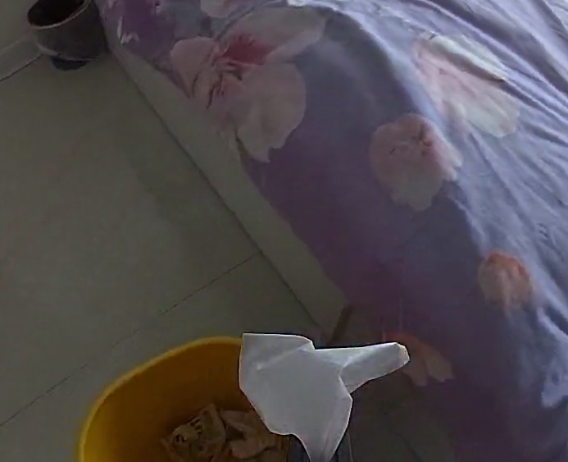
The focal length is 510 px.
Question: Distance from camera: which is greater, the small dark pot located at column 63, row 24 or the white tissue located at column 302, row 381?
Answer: The small dark pot.

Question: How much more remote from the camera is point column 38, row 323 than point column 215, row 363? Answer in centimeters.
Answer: 35 centimeters.

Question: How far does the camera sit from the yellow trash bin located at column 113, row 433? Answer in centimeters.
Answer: 42 centimeters.

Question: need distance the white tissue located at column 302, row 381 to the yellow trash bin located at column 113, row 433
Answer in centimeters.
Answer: 39 centimeters.

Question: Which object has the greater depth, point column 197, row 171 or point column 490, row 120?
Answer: Point column 197, row 171.

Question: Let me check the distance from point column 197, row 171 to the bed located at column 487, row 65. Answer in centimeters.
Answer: 63 centimeters.

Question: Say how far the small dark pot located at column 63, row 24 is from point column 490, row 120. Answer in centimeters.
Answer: 92 centimeters.

